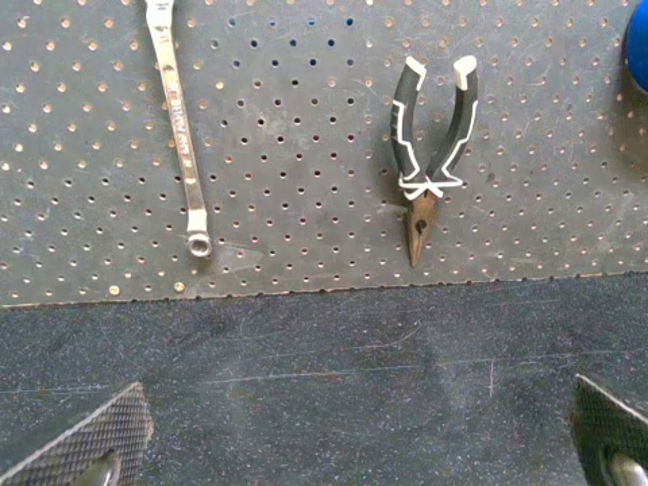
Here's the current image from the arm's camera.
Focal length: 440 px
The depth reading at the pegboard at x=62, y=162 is 32.3 cm.
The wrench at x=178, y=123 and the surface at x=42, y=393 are 19.9 cm apart.
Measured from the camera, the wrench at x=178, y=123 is 30.4 cm away.
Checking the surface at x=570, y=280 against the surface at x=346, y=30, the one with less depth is the surface at x=346, y=30.
